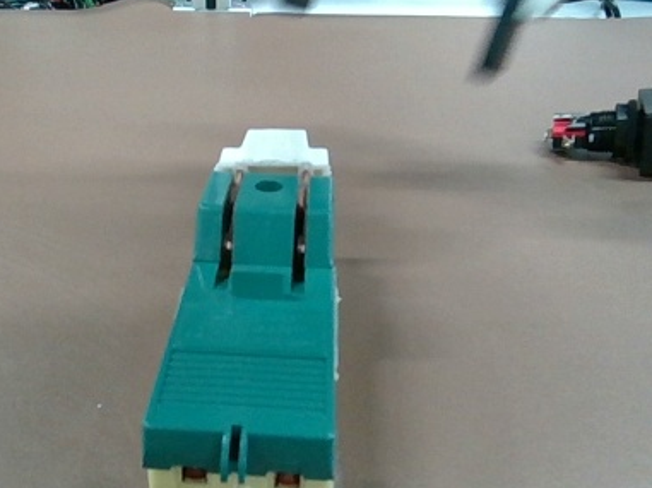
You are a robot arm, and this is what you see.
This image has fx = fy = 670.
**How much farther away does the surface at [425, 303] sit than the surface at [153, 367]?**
4.0cm

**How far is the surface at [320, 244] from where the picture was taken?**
19.8cm

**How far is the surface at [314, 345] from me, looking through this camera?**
16.8cm

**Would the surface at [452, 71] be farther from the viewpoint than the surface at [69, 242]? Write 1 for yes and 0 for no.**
1

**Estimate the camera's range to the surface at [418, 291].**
24.9cm

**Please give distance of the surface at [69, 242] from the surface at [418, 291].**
14.2cm

